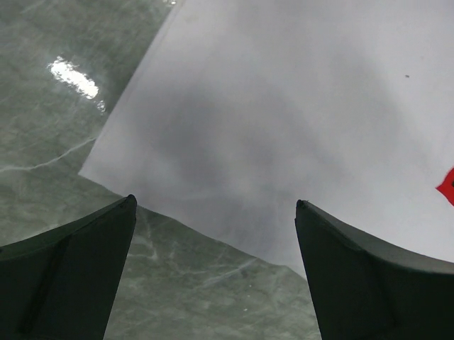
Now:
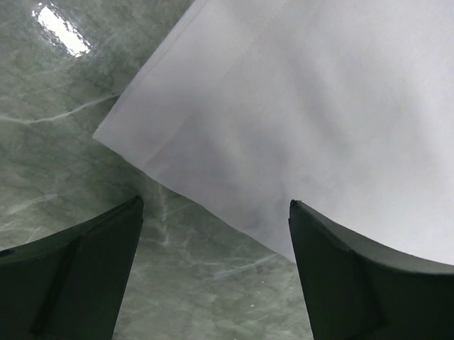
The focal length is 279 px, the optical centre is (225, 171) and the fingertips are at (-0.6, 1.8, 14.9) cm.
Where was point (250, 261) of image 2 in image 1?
[233, 267]
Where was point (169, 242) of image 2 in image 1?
[158, 256]
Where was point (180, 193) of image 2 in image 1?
[158, 212]
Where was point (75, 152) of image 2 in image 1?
[68, 188]
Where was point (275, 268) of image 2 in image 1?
[259, 271]
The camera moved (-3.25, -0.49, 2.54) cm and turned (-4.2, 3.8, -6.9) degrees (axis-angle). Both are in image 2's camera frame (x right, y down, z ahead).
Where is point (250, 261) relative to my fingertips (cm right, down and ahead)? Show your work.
Same point in image 1: (233, 267)
Lens distortion: small
Without the rotation = (233, 267) rotated by (4.2, -3.8, 6.9) degrees = (204, 244)
Parallax in x = 204 − 250 = -46 px
Pixels from centre = 204 − 225 = -21 px
Depth = (focal length × move right − pixels from centre × move ahead) ÷ parallax = (279 × (-3.25) − (-21) × 2.54) ÷ (-46) = (-906.75 − (-53.34)) ÷ (-46) = -853.41 ÷ (-46) = 18.6 cm
Right of the camera = (x − centre x) × depth ÷ focal length = (250 − 225) × 18.6 ÷ 279 = 1.7 cm
Down from the camera = (y − centre y) × depth ÷ focal length = (261 − 171) × 18.6 ÷ 279 = 6.0 cm
Offset = (right, down, depth) − fingertips = (1.7, 6.0, 18.6) − (-0.6, 1.8, 14.9) = (2.3, 4.2, 3.7) cm
If I closed now, would that point be between the fingertips? no
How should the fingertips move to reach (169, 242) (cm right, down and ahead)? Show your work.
Same point in image 1: (158, 256)
Lens distortion: small
Without the rotation = (158, 256) rotated by (4.2, -3.8, 6.9) degrees = (131, 226)
Parallax in x = 131 − 169 = -38 px
Pixels from centre = 131 − 225 = -94 px
Depth = (focal length × move right − pixels from centre × move ahead) ÷ parallax = (279 × (-3.25) − (-94) × 2.54) ÷ (-38) = (-906.75 − (-238.76)) ÷ (-38) = -667.99 ÷ (-38) = 17.6 cm
Right of the camera = (x − centre x) × depth ÷ focal length = (169 − 225) × 17.6 ÷ 279 = -3.5 cm
Down from the camera = (y − centre y) × depth ÷ focal length = (242 − 171) × 17.6 ÷ 279 = 4.5 cm
Offset = (right, down, depth) − fingertips = (-3.5, 4.5, 17.6) − (-0.6, 1.8, 14.9) = (-2.9, 2.7, 2.7) cm
If I closed now, would that point be between the fingertips? no
